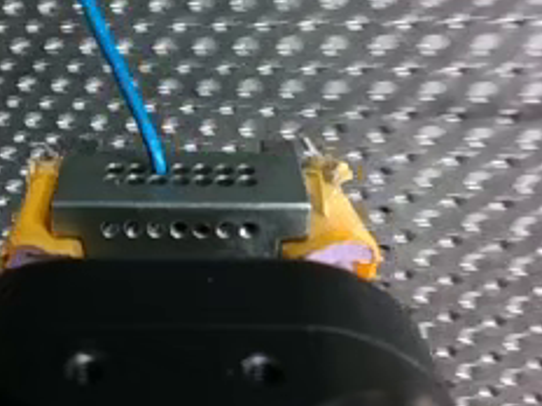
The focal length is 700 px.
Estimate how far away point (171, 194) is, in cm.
11.8
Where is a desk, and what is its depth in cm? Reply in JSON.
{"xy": [445, 33], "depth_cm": 29.1}
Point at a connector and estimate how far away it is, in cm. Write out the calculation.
Location: (176, 180)
Edge pixels: (47, 202), (309, 198)
Apparent span = √((309 − 47)² + (202 − 198)²) = 262 px
Real span ≈ 4.4 cm
Distance from the camera = focal length × real span / apparent span = 700 × 4.4 / 262 = 11.8 cm
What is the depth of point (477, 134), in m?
0.30
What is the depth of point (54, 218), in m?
0.12
